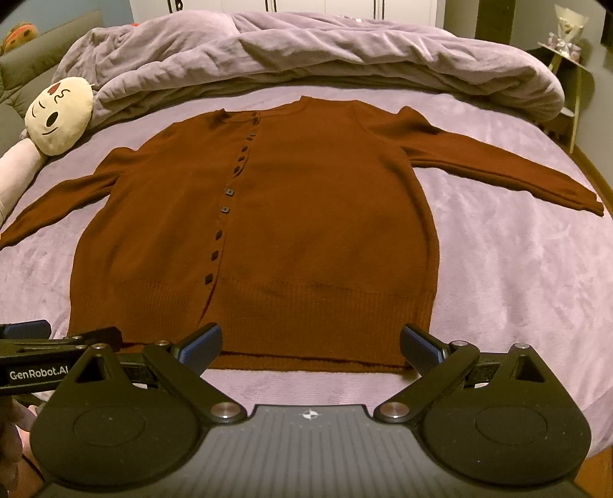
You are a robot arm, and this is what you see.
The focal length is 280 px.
### At what distance from the camera does the point at (x=208, y=468) appear?
a. 0.039m b. 0.027m
a. 0.039m

### What distance separates the point at (x=346, y=280) from the camera?
a. 0.381m b. 0.271m
b. 0.271m

### How far does the camera sit from the point at (x=211, y=244)?
a. 1.400m b. 0.652m c. 0.303m
c. 0.303m

### Give me the direct distance from the point at (x=211, y=244) to the point at (x=346, y=280).
a. 0.264m b. 0.150m
b. 0.150m

### Taking depth into account, what's the distance between the point at (x=318, y=76) and the point at (x=229, y=279)?
a. 0.611m b. 2.405m c. 1.523m d. 0.965m
a. 0.611m

### Let me check the distance from the point at (x=325, y=271) to the point at (x=530, y=295).
a. 0.222m b. 0.113m
a. 0.222m

